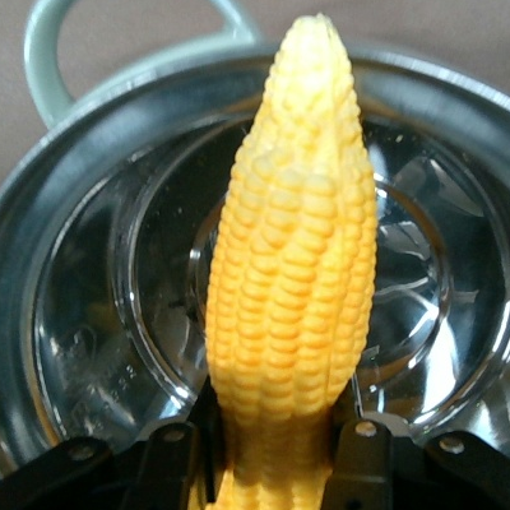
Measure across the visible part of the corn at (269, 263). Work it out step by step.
Physical size ≈ 4.0 cm
Endpoints: (213, 257), (373, 276)
Apparent size = √((373 − 213)² + (276 − 257)²) = 161 px
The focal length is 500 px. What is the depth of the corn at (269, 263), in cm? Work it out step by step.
Distance from the camera = focal length × physical size ÷ apparent size = 500 × 4.0 ÷ 161 = 12.4 cm
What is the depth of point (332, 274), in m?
0.12
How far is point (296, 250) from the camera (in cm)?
11.3
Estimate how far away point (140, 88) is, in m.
0.13
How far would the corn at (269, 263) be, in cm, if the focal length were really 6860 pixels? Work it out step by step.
Distance from the camera = focal length × physical size ÷ apparent size = 6860 × 4.0 ÷ 161 = 170.4 cm
